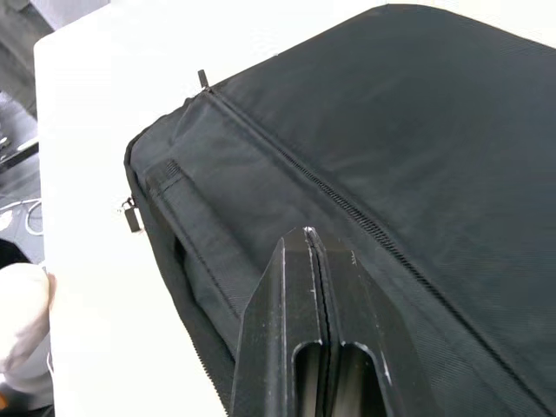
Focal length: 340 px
**Find the depth of point <498, 327>. [cm]**
12.3 cm

**Which is nearest the camera out of point <130, 383> and point <70, 323>?**
point <130, 383>

**Does the camera see point <248, 227> from a shorter distance than point <464, 263>?**
no

**what is distance of point <171, 233> to the camera
[cm]**
19.0 cm

**Guess how far point <225, 52> is from the lens. [cm]**
36.3 cm

**how far is point <248, 227> from point <70, 323> in real life
[cm]**
13.8 cm

